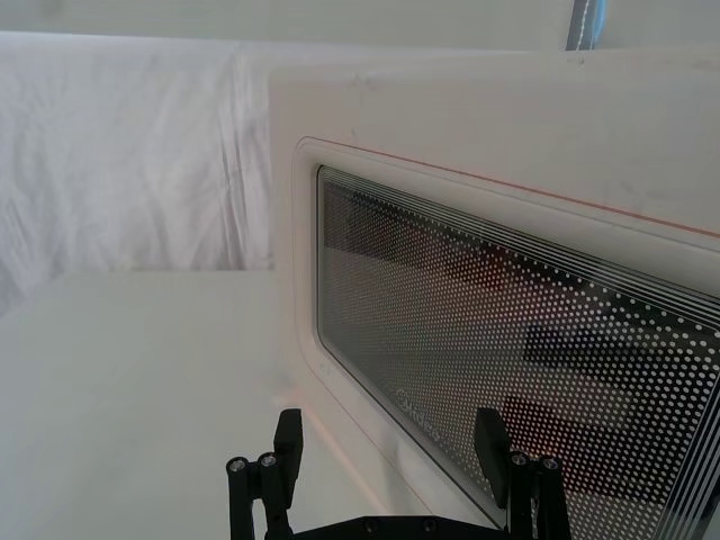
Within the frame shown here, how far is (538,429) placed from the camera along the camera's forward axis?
175 mm

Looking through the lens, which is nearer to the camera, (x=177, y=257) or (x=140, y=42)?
(x=140, y=42)

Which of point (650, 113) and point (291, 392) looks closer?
point (650, 113)

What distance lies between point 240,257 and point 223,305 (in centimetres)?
16.5

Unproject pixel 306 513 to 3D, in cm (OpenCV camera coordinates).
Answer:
(-3.5, 15.1, 27.5)

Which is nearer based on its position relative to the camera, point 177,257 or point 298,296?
point 298,296

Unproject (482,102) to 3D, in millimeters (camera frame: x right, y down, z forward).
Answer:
(42, -59, 156)

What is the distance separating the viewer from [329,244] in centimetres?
28.6

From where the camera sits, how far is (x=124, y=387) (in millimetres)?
390

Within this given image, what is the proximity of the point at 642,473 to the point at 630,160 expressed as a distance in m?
0.096

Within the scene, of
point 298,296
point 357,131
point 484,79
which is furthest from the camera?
point 298,296

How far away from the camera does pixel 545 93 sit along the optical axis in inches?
5.24

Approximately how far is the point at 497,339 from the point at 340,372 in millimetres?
142

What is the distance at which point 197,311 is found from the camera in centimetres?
52.2

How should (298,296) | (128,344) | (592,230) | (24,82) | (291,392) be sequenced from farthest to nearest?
(24,82), (128,344), (291,392), (298,296), (592,230)

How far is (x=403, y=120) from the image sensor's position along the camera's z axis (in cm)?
19.2

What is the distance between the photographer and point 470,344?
0.634 ft

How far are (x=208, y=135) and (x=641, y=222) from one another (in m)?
0.608

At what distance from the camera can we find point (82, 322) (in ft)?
1.604

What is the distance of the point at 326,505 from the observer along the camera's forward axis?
0.923 ft

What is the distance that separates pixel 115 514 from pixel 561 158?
1.041ft

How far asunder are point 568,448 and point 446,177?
0.375 ft

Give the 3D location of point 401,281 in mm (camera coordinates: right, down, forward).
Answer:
(19, 6, 229)
